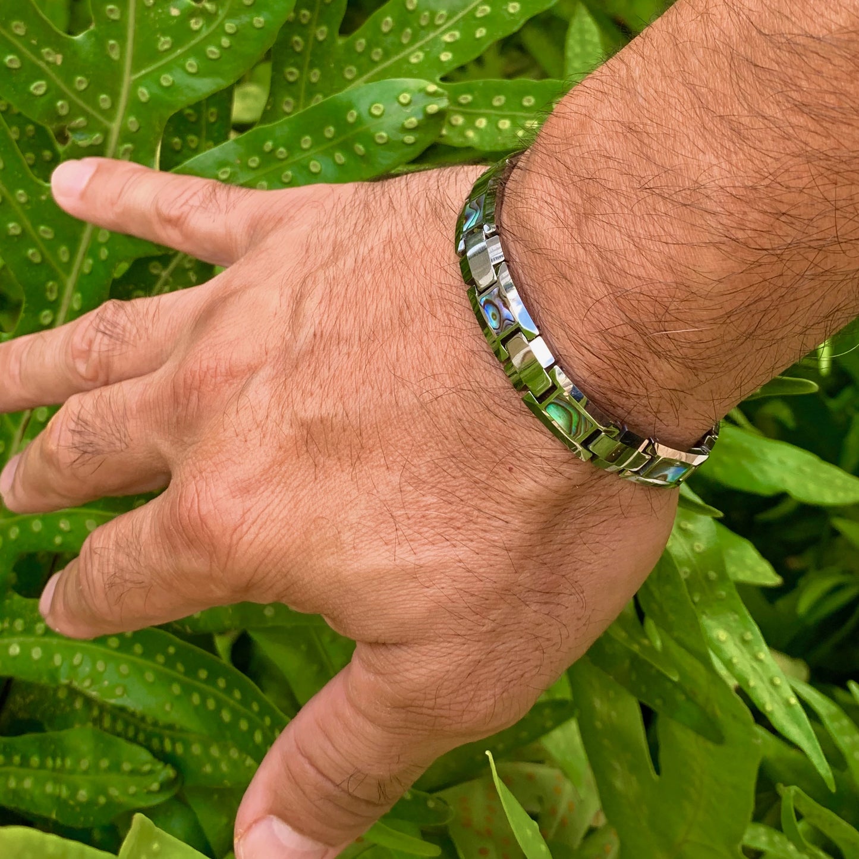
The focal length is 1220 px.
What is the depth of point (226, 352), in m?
0.266
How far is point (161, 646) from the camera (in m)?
0.304
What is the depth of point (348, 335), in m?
0.255
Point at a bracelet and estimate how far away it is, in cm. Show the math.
Position in the image: (544, 364)
Endpoints: (456, 225), (654, 485)
Size in pixels = sqrt((654 - 456)^2 + (485 - 225)^2) = 327 px
Real size: about 6.3 cm
Distance = focal length * real size / size in pixels = 1220 * 6.3 / 327 = 23.5 cm
